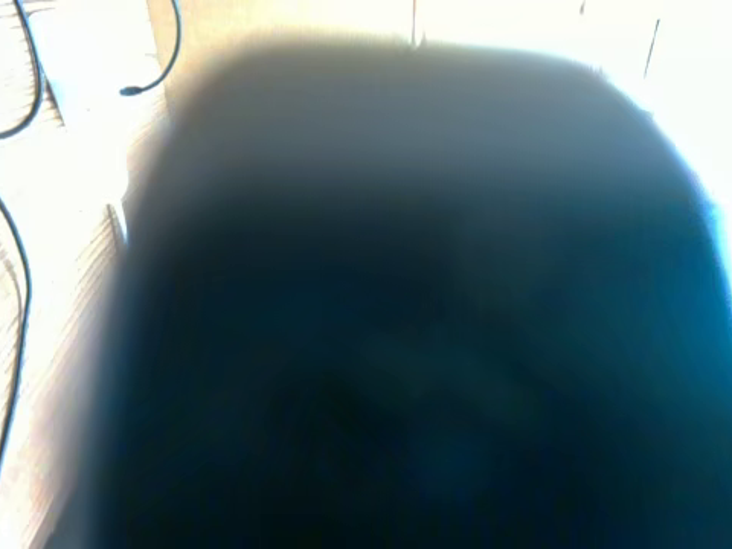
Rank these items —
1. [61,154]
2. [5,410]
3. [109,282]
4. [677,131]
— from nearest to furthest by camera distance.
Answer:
1. [5,410]
2. [61,154]
3. [109,282]
4. [677,131]

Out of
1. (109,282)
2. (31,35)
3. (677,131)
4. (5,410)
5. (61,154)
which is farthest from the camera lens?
(677,131)

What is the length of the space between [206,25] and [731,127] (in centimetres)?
92.9

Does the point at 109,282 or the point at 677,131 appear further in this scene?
the point at 677,131

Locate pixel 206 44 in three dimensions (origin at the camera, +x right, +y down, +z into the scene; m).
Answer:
(-0.269, -0.386, 0.810)

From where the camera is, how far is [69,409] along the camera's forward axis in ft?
1.588

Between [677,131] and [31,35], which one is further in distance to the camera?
[677,131]

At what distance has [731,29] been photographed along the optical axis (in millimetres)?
849

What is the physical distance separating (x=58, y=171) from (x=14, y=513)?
0.325 meters

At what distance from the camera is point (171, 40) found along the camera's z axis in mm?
799

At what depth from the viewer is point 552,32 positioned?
835mm

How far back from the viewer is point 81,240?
1.723 ft

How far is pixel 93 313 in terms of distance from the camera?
54.3cm

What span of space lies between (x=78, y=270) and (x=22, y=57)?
8.48 inches

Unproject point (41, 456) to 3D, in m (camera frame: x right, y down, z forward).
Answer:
(-0.303, 0.171, 0.434)

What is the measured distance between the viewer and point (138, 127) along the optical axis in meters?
0.697

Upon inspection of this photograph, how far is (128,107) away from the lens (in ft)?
2.199

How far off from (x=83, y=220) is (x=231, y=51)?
1.427 feet

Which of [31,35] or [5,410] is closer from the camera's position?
[5,410]

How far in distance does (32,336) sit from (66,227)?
0.125 meters

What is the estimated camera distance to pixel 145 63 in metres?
0.742

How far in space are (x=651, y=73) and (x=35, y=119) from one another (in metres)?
0.926

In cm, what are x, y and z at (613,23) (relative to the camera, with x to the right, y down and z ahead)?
(39.8, -40.6, 83.3)
